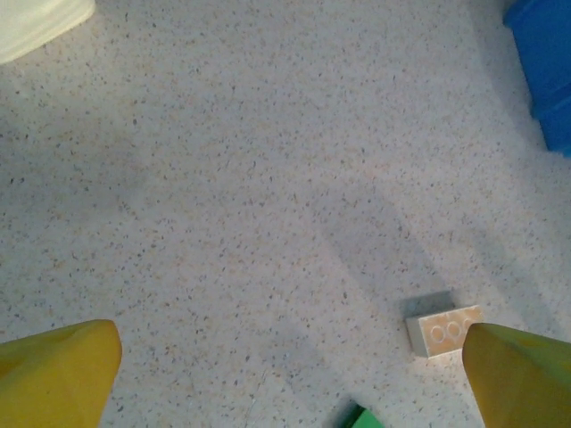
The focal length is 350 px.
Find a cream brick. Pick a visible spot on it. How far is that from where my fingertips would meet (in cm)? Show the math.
Where the fingertips would meet: at (290, 341), depth ≈ 9.3 cm
Cream brick: at (444, 330), depth ≈ 28.5 cm
Forward = object depth - fingertip depth = 28.5 - 9.3 = 19.2 cm
Right of the fingertips ≈ 13.1 cm
Down from the fingertips ≈ 6.2 cm
Total distance = √(forward² + right² + down²) = √(19.2² + 13.1² + 6.2²) = 24.1 cm
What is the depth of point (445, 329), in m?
0.286
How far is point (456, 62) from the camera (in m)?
0.407
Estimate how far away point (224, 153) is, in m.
0.307
